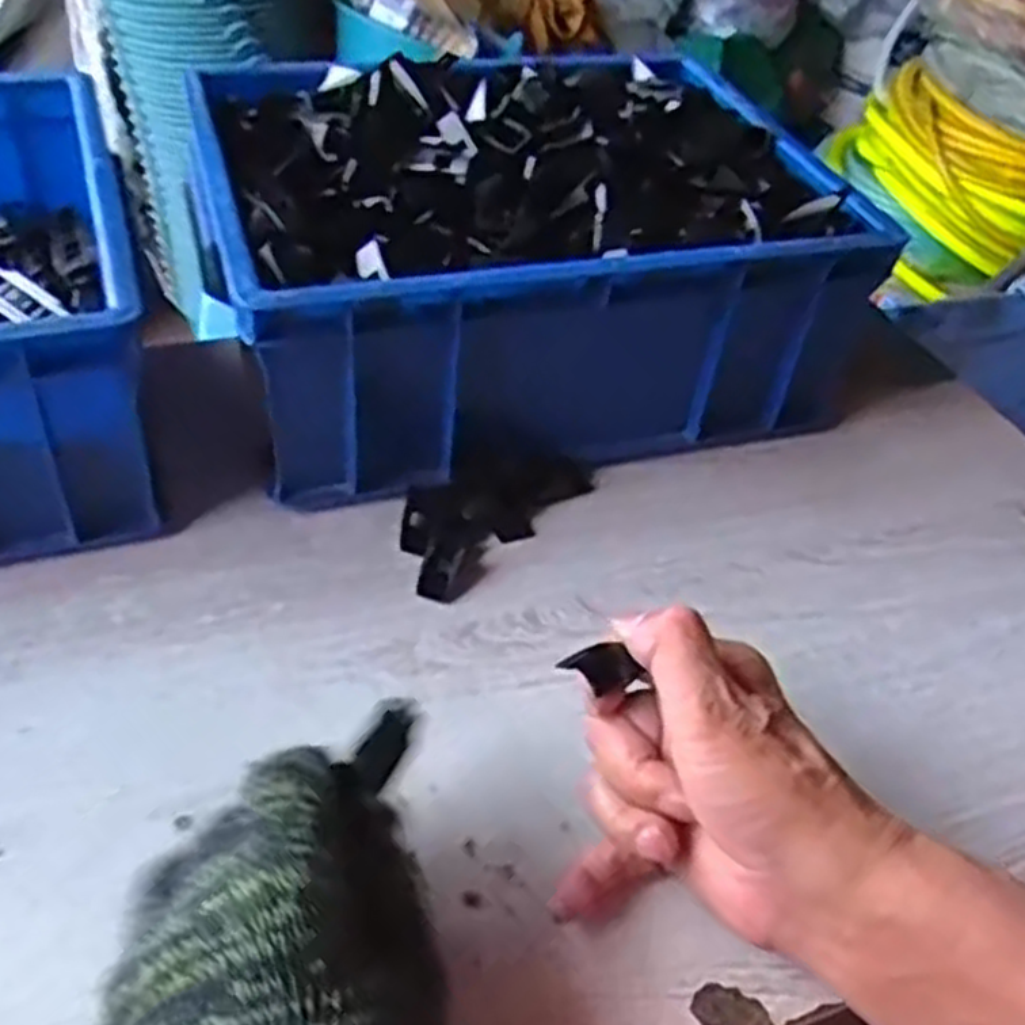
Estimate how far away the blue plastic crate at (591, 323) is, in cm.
58.0
